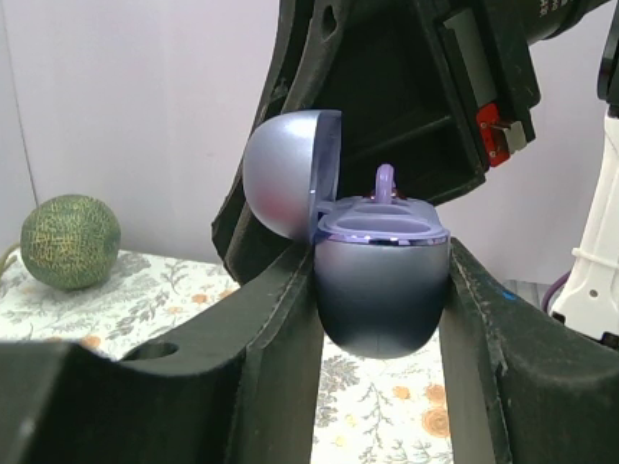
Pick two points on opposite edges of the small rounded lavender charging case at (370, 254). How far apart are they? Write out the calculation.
Real span ≈ 5.2 cm
Opposite edges: (284, 115), (426, 343)
Span in the image = √((426 − 284)² + (343 − 115)²) = 269 px
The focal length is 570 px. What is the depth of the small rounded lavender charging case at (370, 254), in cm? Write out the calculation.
Distance = focal length × real span ÷ span in the image = 570 × 5.2 ÷ 269 = 11.0 cm
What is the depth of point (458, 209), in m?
0.804
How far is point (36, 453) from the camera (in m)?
0.032
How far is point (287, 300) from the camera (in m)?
0.097
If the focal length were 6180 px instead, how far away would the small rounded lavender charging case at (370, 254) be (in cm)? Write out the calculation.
Distance = focal length × real span ÷ span in the image = 6180 × 5.2 ÷ 269 = 119.5 cm
